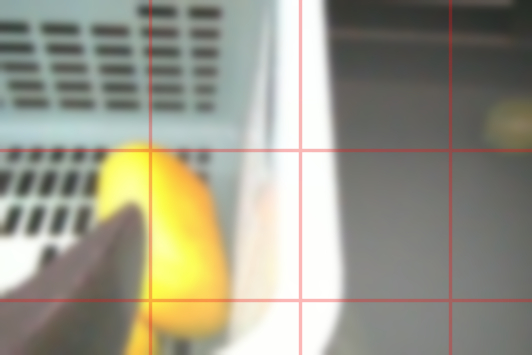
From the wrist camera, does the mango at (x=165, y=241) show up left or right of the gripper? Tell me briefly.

Left, I think.

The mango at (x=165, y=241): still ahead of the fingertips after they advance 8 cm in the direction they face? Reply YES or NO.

YES

